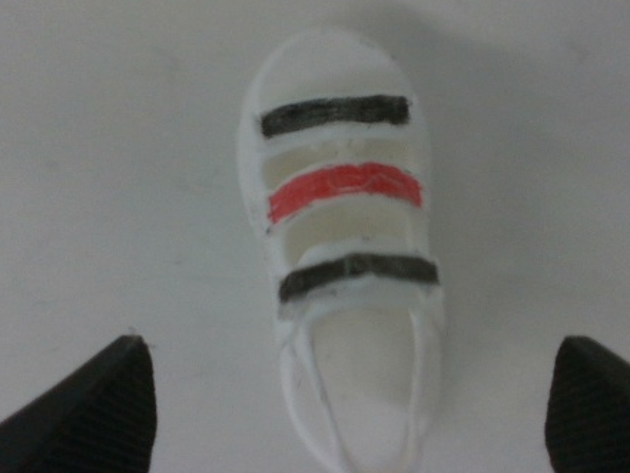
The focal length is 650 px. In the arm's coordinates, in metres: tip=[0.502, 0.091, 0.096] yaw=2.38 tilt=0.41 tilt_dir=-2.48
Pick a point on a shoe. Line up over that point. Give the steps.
Shoe: at (345, 260)
Going straight down, the gripper lands at: (322, 344)
Offset right in the image ≈ 0.006 m
Offset up in the image ≈ 0.023 m
Image right, in the arm's axes = (cos(yaw), sin(yaw)) = (cos(2.38), sin(2.38)) = (-0.724, 0.690)
Image up, in the arm's axes = (-sin(yaw), cos(yaw)) = (-0.690, -0.724)
Move = offset right · image right + offset up · image up = 0.006 · (-0.724, 0.690) + 0.023 · (-0.690, -0.724) = (-0.020, -0.013) m
Target = tip + move = (0.502, 0.091) + (-0.020, -0.013) = (0.482, 0.078) m
Distance to move = √((-0.020)² + (-0.013)²) = 0.024 m
Lined up to begin with (within 0.02 m)? 0.024 ≥ 0.02, so no
